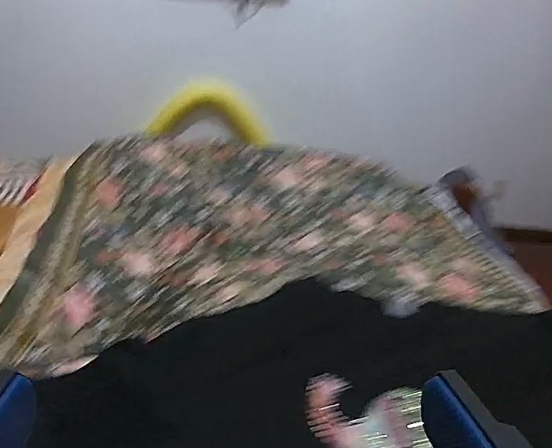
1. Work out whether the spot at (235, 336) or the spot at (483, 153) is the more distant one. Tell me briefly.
I think the spot at (483, 153).
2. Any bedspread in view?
Yes
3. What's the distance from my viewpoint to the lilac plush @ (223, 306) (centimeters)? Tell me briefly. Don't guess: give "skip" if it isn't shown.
skip
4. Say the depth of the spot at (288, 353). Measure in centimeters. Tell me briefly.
About 39.4 centimetres.
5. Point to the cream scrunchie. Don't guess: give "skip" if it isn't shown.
skip
